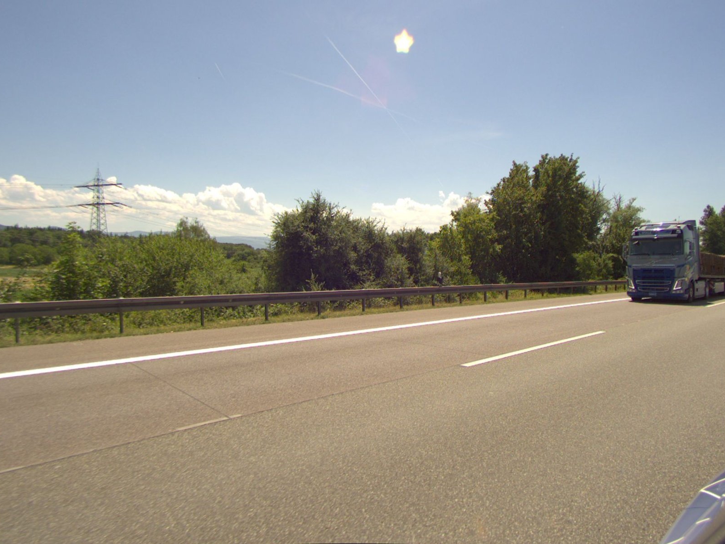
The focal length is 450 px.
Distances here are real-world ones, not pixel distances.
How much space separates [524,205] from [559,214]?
2.56 meters

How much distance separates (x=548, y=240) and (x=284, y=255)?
20857 millimetres

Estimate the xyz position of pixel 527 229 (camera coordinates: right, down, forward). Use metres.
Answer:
(11.59, -2.90, 31.85)

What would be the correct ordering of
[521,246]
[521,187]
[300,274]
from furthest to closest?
1. [521,187]
2. [521,246]
3. [300,274]

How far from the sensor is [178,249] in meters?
25.4

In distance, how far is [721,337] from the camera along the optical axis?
979cm

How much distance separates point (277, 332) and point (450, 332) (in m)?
3.96

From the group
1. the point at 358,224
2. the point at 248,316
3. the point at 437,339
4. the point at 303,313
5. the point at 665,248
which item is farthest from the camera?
the point at 665,248

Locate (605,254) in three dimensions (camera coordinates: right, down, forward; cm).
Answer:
(2463, -173, 4612)

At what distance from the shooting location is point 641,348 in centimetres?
847

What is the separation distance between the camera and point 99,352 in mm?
7839

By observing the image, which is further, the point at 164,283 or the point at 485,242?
the point at 485,242

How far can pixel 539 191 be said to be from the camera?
114ft

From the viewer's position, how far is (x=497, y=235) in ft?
101

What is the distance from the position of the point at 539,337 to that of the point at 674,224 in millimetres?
16407

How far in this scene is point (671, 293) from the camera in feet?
69.7

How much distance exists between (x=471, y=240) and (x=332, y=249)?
49.6 feet

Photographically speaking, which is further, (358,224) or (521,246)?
(521,246)

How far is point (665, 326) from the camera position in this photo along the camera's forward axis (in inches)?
459

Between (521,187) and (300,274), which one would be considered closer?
(300,274)

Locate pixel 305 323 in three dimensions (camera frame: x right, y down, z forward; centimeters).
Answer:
(-154, 132, 1204)

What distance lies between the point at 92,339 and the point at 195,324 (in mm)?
3183

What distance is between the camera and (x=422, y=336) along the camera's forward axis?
9831 mm
